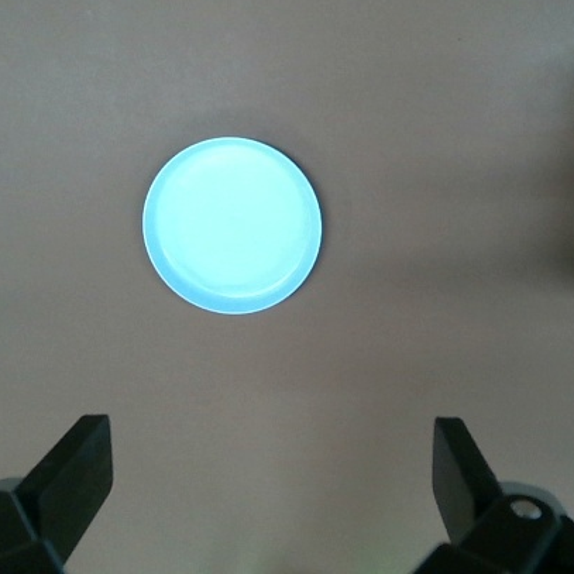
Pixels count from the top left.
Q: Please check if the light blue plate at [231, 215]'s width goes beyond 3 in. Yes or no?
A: Yes
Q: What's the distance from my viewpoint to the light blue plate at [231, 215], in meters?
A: 0.578
